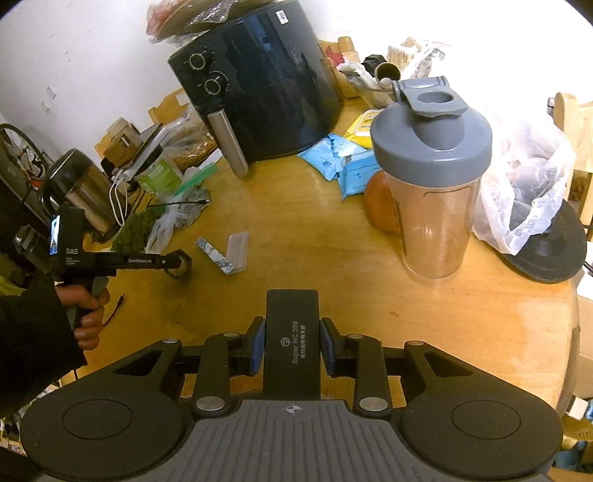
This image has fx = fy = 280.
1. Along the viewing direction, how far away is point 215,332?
Approximately 34.4 cm.
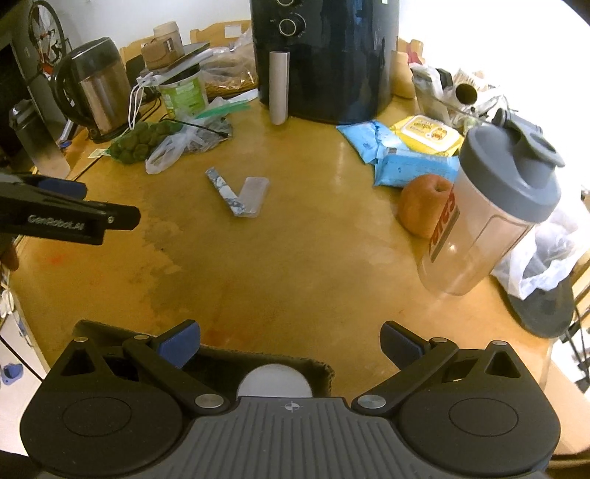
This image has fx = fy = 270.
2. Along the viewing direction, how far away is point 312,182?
Approximately 38.0 cm.
